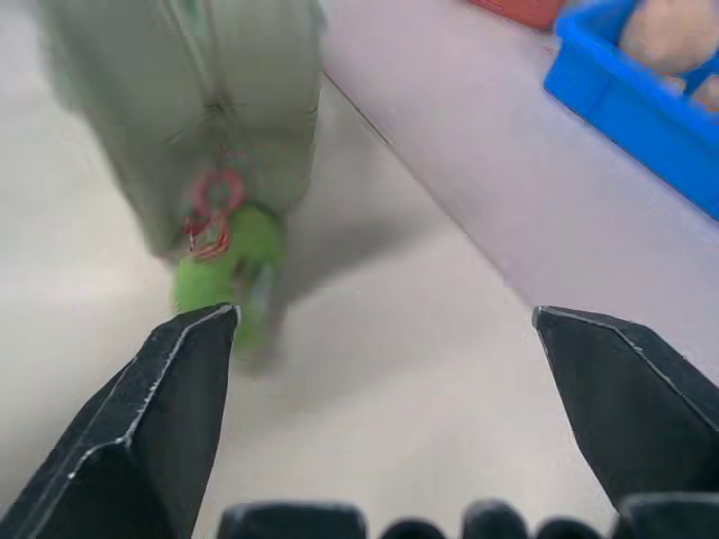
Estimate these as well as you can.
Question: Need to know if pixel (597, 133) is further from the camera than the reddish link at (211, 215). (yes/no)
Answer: yes

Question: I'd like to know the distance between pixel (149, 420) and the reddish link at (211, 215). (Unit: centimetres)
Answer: The 3D distance between pixel (149, 420) and the reddish link at (211, 215) comes to 18.3 centimetres.

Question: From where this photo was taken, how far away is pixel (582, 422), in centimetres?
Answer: Pixel (582, 422) is at a depth of 8.4 centimetres.

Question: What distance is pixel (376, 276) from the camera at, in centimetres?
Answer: Relative to the camera, pixel (376, 276) sits at a depth of 25.9 centimetres.

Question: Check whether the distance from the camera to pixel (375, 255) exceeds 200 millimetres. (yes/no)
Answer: yes

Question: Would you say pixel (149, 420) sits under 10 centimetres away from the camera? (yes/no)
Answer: yes

